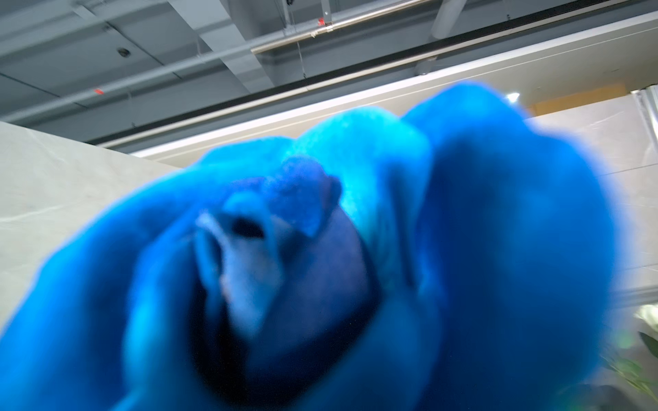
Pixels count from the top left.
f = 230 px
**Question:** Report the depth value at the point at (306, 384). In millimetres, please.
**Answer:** Around 62 millimetres.

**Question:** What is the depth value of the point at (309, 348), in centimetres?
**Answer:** The camera is 6.7 centimetres from the point at (309, 348).

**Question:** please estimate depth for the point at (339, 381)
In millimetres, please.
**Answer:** Around 61 millimetres.

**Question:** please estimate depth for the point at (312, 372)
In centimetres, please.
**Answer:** The depth is 6.4 centimetres.

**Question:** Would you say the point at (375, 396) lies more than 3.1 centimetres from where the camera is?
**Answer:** yes

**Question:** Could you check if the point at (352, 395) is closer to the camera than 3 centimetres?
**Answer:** no

